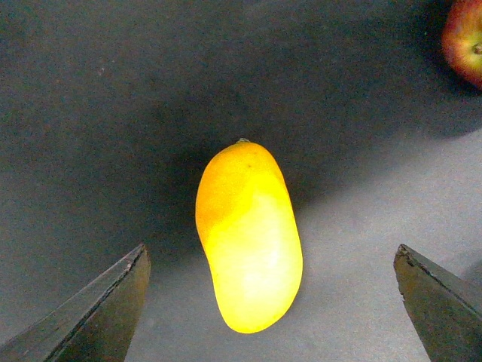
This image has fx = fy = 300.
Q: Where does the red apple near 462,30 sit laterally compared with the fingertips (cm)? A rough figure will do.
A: right: 13
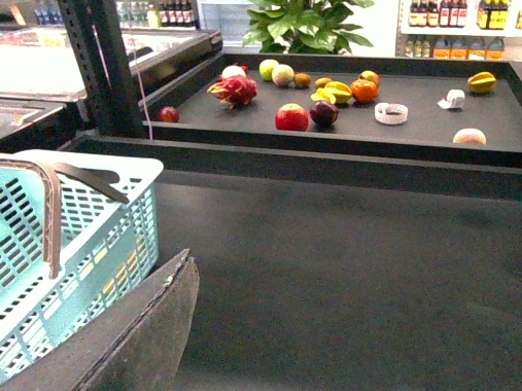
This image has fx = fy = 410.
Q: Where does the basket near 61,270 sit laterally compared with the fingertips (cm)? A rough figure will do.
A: left: 29
